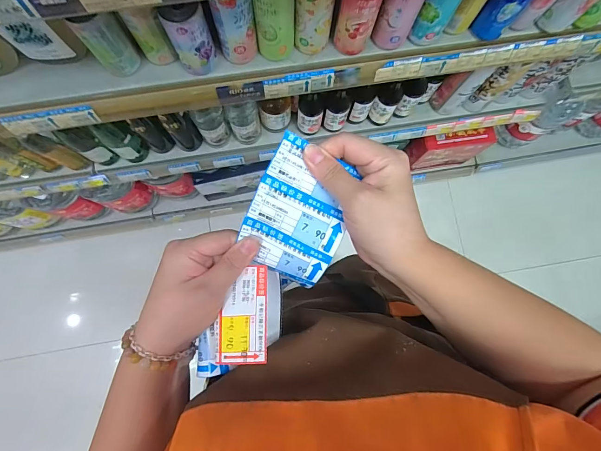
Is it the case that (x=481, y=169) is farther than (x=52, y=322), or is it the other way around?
(x=52, y=322)

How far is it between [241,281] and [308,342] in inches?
3.08

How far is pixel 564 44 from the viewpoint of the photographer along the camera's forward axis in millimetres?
578

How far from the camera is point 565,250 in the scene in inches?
62.61

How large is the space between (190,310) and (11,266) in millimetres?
1426

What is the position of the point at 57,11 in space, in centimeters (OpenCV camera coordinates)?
(-24.9, -21.9, 34.6)

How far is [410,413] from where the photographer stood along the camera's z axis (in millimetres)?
207

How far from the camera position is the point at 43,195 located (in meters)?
0.86

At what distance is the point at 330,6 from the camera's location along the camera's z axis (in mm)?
466

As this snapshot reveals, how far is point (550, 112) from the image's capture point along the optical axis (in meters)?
1.08

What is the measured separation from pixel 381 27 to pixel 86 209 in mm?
996

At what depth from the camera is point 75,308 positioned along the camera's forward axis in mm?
1466

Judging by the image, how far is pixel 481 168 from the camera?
124.5 centimetres

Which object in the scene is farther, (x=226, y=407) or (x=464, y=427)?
(x=226, y=407)

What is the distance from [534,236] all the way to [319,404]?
175.1 centimetres

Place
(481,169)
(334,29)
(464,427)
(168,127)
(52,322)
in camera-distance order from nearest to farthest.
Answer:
(464,427) → (334,29) → (168,127) → (481,169) → (52,322)

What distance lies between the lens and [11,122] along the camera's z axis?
1.735ft

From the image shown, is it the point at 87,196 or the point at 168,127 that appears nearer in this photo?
the point at 168,127

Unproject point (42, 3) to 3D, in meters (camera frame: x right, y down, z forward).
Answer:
(-0.255, -0.219, 0.334)

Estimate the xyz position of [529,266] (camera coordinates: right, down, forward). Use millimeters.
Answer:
(1104, 196, 1633)

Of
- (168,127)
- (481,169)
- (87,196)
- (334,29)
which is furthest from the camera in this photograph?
(481,169)

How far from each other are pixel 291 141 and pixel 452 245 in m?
1.32

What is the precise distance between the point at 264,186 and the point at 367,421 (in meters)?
0.18
